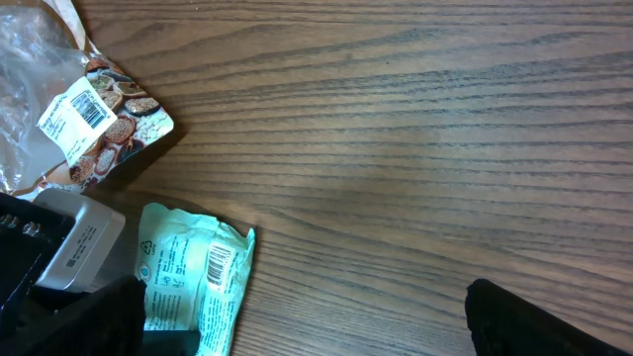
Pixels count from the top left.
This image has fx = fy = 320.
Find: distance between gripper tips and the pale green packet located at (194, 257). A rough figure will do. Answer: 14 cm
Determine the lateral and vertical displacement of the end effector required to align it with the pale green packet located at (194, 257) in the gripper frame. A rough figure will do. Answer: left: 8 cm, then down: 6 cm
